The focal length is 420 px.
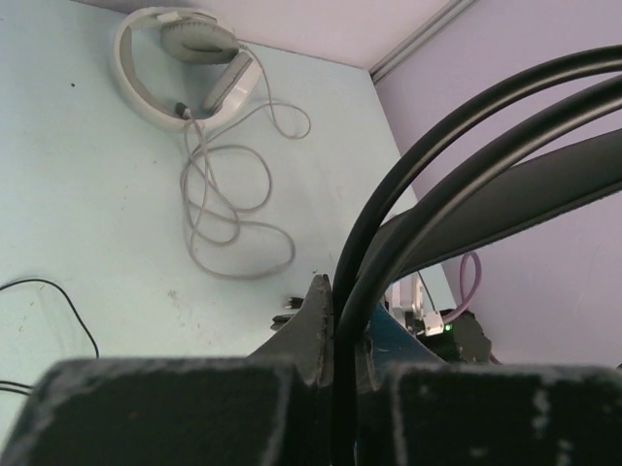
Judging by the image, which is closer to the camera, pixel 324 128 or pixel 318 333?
pixel 318 333

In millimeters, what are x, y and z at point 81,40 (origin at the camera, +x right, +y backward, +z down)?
(-313, -603, -265)

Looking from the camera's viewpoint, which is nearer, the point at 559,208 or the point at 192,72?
the point at 559,208

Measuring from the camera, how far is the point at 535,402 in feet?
0.101

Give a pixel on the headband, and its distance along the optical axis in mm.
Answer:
(531,134), 76 mm

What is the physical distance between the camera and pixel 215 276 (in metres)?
0.601

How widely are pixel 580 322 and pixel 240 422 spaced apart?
92.5 centimetres

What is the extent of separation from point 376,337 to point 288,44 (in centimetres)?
86.5

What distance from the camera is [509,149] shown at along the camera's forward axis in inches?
3.06

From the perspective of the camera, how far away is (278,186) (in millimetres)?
726

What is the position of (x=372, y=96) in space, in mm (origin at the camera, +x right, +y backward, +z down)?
(151, -1002, -331)

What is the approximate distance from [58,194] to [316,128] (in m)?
0.470

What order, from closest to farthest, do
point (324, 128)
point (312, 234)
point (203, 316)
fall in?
point (203, 316), point (312, 234), point (324, 128)

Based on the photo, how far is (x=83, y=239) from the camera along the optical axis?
1.700 ft

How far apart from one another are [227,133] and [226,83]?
9.6 cm

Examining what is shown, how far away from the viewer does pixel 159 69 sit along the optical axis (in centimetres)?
66.3

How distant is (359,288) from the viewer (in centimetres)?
9.1

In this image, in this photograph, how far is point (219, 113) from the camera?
0.626m
